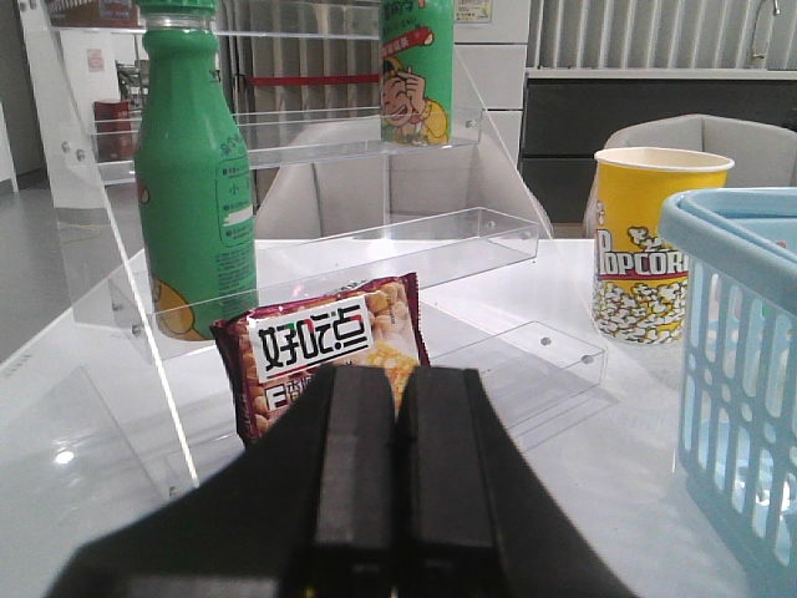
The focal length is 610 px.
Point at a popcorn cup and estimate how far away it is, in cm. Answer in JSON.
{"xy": [646, 243], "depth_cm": 56.3}
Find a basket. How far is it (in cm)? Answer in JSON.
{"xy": [735, 313], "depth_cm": 32.5}
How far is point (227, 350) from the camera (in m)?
0.346
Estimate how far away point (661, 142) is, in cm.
114.4
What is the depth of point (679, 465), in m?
0.427
